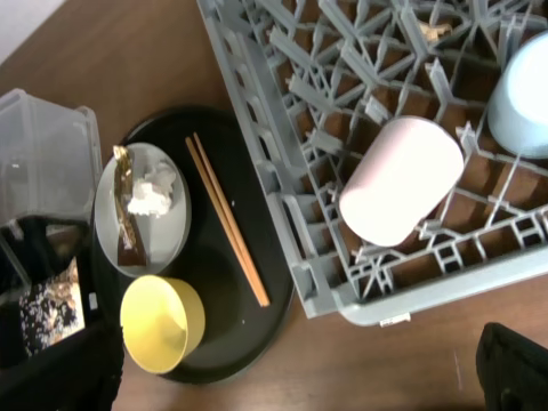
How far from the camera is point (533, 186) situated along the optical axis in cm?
30.0

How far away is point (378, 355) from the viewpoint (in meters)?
0.372

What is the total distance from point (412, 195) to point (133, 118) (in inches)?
18.09

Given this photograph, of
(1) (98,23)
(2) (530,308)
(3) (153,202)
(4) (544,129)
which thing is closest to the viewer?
(4) (544,129)

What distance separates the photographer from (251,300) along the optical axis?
1.474ft

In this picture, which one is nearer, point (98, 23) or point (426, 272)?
point (426, 272)

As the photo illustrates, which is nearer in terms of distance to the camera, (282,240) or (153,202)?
(282,240)

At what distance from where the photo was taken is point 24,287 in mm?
352

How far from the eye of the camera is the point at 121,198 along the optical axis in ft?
1.766

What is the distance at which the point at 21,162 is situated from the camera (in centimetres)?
73.0

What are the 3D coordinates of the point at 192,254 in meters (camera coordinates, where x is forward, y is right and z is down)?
(0.501, -0.107, 0.064)

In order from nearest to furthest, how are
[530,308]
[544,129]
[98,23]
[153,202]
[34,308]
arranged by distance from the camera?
[544,129] < [530,308] < [153,202] < [98,23] < [34,308]

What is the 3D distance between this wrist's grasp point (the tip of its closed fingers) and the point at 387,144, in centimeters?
21.9

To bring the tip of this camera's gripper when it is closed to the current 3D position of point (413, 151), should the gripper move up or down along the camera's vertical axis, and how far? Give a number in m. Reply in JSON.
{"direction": "up", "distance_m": 0.075}

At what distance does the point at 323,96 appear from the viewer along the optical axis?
1.234ft

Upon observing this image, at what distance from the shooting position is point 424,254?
340 millimetres

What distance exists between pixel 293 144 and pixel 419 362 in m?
0.252

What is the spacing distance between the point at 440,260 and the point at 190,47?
1.392 ft

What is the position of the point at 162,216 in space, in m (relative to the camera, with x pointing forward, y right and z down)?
(0.527, -0.154, 0.015)

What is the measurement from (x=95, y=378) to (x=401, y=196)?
0.744ft

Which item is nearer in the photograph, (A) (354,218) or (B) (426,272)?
(A) (354,218)

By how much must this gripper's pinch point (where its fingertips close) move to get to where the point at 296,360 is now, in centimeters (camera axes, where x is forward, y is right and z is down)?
(32.6, 2.0, 14.2)

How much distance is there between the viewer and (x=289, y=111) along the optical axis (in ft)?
1.346

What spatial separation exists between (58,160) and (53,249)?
9.57 inches

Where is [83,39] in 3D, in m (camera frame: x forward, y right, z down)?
(0.647, -0.322, -0.283)

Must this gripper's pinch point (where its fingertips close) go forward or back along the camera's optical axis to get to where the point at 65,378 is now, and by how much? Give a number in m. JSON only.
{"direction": "back", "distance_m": 0.020}

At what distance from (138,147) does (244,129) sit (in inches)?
10.00
